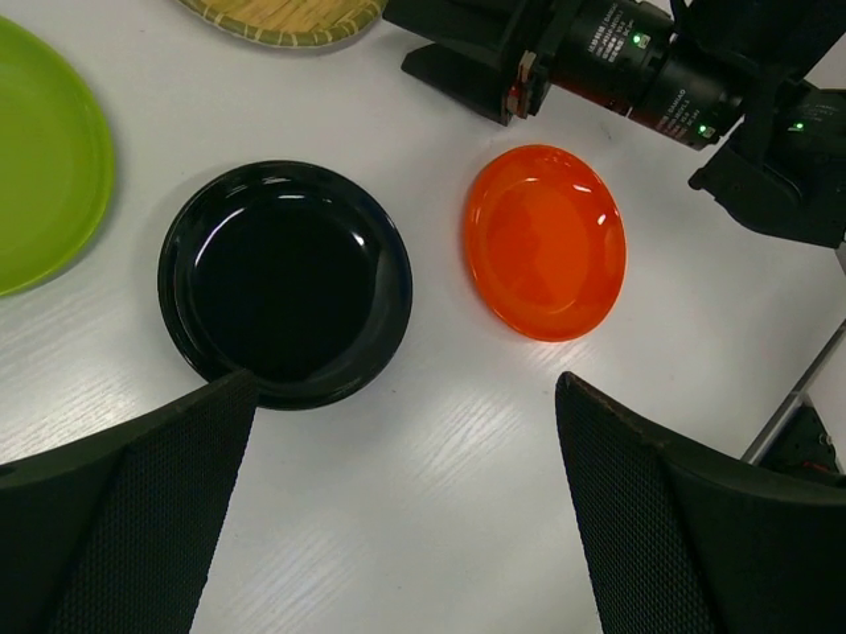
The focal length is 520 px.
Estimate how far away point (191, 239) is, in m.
0.288
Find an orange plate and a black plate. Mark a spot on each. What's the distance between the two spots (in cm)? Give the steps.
Orange plate: at (545, 241), depth ≈ 40.7 cm
Black plate: at (284, 281), depth ≈ 31.7 cm
Offset across the image ≈ 18.4 cm
Depth offset = 40.7 − 31.7 = 9.0 cm
Straight-line distance = √(offset across the image² + depth offset²) = √(18.4² + 9.0²) = 20.5 cm
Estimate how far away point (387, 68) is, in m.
0.363
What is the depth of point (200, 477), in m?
0.112
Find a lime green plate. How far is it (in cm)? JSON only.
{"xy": [40, 172], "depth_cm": 26.8}
